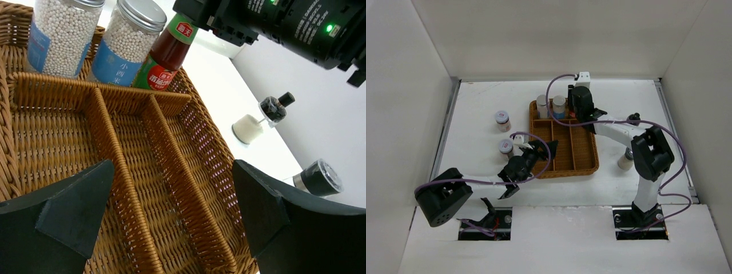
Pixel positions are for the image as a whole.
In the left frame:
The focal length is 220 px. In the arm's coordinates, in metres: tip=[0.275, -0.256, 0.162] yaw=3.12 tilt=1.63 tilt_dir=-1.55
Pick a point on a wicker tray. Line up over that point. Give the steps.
Wicker tray: pixel (172, 189)
Going straight down, the gripper lands at: (101, 230)
Gap right in the image ≈ 0.079 m
Gap up in the image ≈ 0.072 m
Image right, in the arm's axes = (cos(yaw), sin(yaw)) = (cos(3.12), sin(3.12)) = (-1.000, 0.022)
Image up, in the arm's axes = (-sin(yaw), cos(yaw)) = (-0.022, -1.000)
Move = gap right × image right + gap up × image up = 0.079 × (-1.000, 0.022) + 0.072 × (-0.022, -1.000) = (-0.081, -0.070) m
Goal = tip + move = (0.275, -0.256) + (-0.081, -0.070) = (0.194, -0.326) m
Distance to move = √((-0.081)² + (-0.070)²) = 0.107 m
Lined up before moving (within 0.02 m)? 0.107 ≥ 0.02, so no
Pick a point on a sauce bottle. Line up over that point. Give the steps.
Sauce bottle: pixel (166, 63)
Going straight down, the gripper lands at: (101, 230)
Gap right in the image ≈ 0.009 m
Gap up in the image ≈ 0.205 m
Image right, in the arm's axes = (cos(yaw), sin(yaw)) = (cos(3.12), sin(3.12)) = (-1.000, 0.022)
Image up, in the arm's axes = (-sin(yaw), cos(yaw)) = (-0.022, -1.000)
Move = gap right × image right + gap up × image up = 0.009 × (-1.000, 0.022) + 0.205 × (-0.022, -1.000) = (-0.014, -0.205) m
Goal = tip + move = (0.275, -0.256) + (-0.014, -0.205) = (0.261, -0.461) m
Distance to move = √((-0.014)² + (-0.205)²) = 0.205 m
Lined up before moving (within 0.02 m)? 0.205 ≥ 0.02, so no
